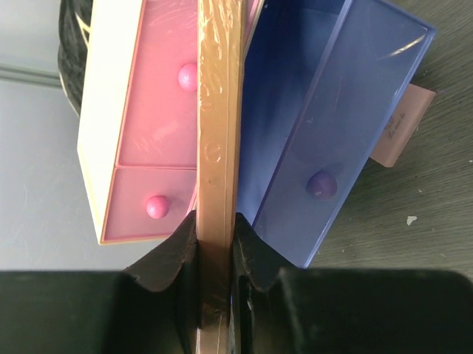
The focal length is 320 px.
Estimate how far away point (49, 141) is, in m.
0.774
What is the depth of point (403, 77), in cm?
20.1
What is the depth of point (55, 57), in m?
0.766
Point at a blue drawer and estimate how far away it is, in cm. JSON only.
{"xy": [337, 51], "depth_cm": 16.8}
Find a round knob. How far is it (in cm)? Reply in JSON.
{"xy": [322, 184], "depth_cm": 21.2}
